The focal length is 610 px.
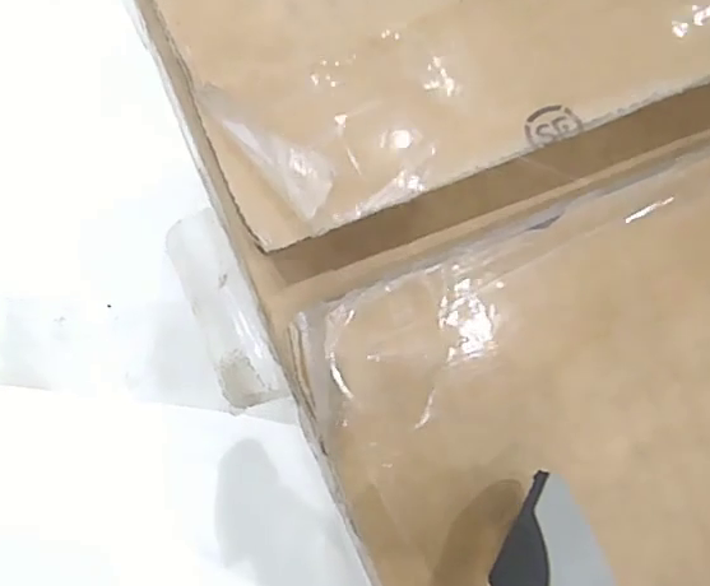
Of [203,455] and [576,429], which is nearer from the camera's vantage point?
[576,429]

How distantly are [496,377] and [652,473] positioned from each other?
0.038 m

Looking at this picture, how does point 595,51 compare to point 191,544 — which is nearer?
point 595,51

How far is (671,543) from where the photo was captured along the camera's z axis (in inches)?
5.12

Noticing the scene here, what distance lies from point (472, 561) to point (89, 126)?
0.929 feet

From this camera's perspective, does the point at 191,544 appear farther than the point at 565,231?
Yes

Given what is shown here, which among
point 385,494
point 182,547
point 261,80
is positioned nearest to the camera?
point 385,494

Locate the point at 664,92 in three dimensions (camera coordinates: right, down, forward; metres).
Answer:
(0.061, -0.039, 0.148)

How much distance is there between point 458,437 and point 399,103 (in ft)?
0.234

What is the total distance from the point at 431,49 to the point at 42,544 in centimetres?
26.1

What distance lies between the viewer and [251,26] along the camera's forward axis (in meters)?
0.148

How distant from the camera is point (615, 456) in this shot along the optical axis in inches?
5.07

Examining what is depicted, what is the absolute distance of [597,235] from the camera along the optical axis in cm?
13.8

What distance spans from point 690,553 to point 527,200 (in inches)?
3.22

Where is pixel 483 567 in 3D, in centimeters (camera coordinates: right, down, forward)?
(2.7, 5.5, 12.2)

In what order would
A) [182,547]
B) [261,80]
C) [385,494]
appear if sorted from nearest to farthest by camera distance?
[385,494] → [261,80] → [182,547]

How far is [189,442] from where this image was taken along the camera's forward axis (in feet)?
0.917

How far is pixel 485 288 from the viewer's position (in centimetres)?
13.1

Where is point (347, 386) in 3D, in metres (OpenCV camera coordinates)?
(-0.001, 0.019, 0.126)

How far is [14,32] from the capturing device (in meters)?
0.321

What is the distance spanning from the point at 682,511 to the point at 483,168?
0.082 meters

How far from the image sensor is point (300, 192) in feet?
0.452

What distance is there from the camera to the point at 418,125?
144mm
